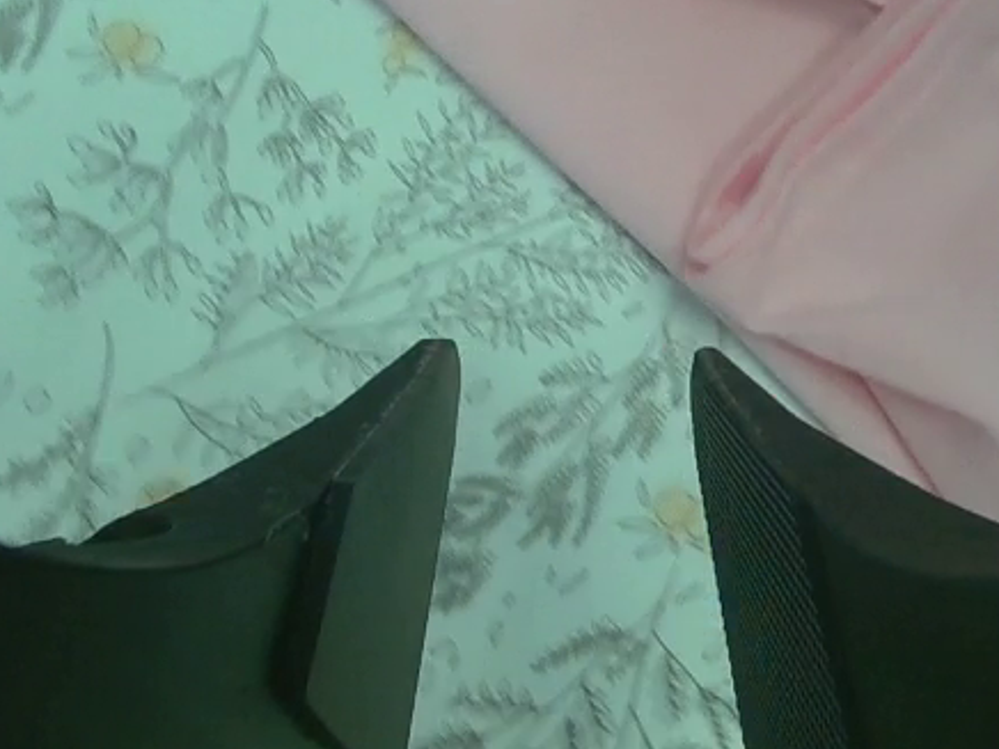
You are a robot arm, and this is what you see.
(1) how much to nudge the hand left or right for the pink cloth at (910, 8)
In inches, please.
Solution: right 3.7 in
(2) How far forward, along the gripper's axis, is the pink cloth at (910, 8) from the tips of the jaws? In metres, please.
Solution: 0.134 m
